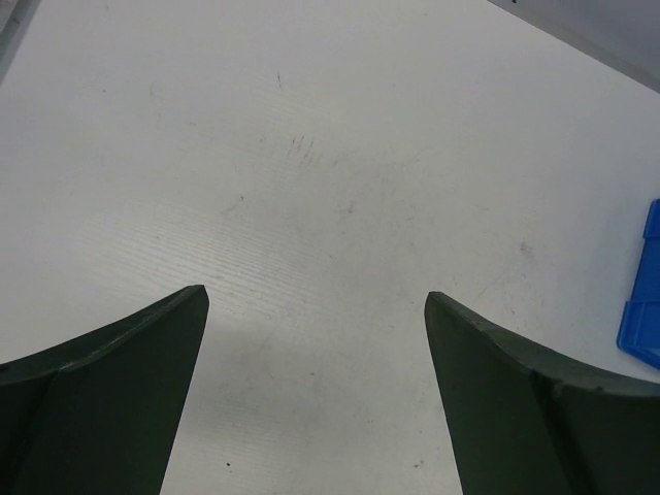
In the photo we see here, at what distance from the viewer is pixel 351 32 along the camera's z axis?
38.9cm

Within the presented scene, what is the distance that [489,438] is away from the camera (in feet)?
0.295

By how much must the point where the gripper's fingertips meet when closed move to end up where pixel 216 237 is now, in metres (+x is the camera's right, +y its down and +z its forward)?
(-0.086, -0.029, 0.180)

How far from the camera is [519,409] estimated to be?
2.97 inches

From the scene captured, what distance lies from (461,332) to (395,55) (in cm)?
36.3

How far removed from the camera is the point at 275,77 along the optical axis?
36.1 cm

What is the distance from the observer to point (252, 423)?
31.8cm

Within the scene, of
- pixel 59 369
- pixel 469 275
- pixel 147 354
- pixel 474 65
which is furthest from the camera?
pixel 474 65

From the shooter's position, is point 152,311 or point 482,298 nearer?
point 152,311

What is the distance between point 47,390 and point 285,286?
0.895 ft

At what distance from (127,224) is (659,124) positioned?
0.604 meters

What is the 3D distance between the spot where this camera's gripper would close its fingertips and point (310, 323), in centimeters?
19.7

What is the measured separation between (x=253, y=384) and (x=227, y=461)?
60mm

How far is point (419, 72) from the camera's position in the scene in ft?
1.325

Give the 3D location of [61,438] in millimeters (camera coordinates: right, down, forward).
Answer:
(-47, 33, 70)

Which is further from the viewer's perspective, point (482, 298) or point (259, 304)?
point (482, 298)

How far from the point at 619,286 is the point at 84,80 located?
556 millimetres

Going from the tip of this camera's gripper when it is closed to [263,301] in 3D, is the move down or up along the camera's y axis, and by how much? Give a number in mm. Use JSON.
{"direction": "down", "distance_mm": 24}

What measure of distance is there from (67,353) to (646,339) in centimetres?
49.0

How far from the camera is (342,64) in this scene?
382 millimetres

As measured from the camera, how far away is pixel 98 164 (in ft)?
1.024

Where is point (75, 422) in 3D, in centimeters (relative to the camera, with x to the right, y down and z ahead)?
(-4.7, 3.2, 7.5)

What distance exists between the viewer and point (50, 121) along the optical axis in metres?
0.307

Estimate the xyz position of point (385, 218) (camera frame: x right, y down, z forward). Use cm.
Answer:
(5.3, -3.1, 37.3)

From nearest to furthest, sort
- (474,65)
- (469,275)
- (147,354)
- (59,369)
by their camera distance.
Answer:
(59,369) < (147,354) < (469,275) < (474,65)

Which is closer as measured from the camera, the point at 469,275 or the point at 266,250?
the point at 266,250

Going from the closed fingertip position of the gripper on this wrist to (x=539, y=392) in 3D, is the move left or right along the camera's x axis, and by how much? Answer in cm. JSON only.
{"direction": "right", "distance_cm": 4.1}
